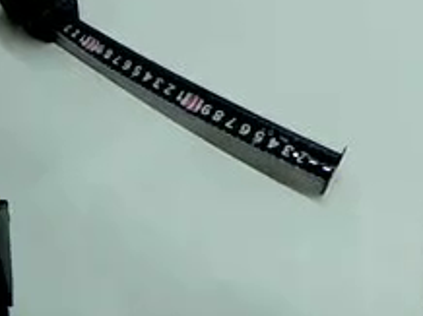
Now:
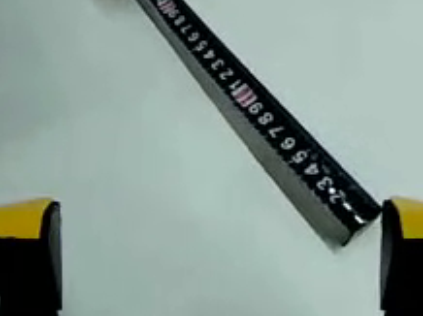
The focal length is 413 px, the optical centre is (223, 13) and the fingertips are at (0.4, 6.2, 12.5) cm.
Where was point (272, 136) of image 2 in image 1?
[229, 128]
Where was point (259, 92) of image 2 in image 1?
[203, 95]
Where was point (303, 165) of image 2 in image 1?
[264, 142]
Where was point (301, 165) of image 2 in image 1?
[263, 143]
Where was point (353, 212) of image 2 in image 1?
[320, 164]
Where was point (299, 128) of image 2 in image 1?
[250, 114]
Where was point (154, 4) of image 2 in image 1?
[78, 46]
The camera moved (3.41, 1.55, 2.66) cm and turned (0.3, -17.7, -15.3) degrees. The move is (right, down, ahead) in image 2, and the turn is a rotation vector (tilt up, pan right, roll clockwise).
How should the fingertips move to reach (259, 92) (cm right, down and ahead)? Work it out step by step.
Match in image 1: (203, 95)
Lens distortion: small
Corrected for the turn = (203, 95) rotated by (-0.3, 17.7, 15.3) degrees = (309, 108)
Shift in x = 309 − 259 = 50 px
Pixels from centre = 309 − 223 = 86 px
Depth = (focal length × move right − pixels from centre × move ahead) ÷ shift = (413 × 3.41 − 86 × 2.66) ÷ 50 = (1408.33 − 228.76) ÷ 50 = 1179.57 ÷ 50 = 23.6 cm
Right of the camera = (x − centre x) × depth ÷ focal length = (259 − 223) × 23.6 ÷ 413 = 2.1 cm
Down from the camera = (y − centre y) × depth ÷ focal length = (92 − 13) × 23.6 ÷ 413 = 4.5 cm
Offset = (right, down, depth) − fingertips = (2.1, 4.5, 23.6) − (0.4, 6.2, 12.5) = (1.7, -1.7, 11.1) cm
Between the fingers? no
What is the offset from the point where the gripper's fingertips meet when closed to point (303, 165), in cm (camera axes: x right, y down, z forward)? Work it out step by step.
Match in image 1: (264, 142)
Lens distortion: too large to triangulate
Depth by eye ≈ 19.9 cm
Right of the camera ≈ 4.1 cm
Down from the camera ≈ 7.8 cm
Offset = (right, down, depth) − fingertips = (4.1, 7.8, 19.9) − (0.4, 6.2, 12.5) = (3.7, 1.6, 7.4) cm
Between the fingers? no
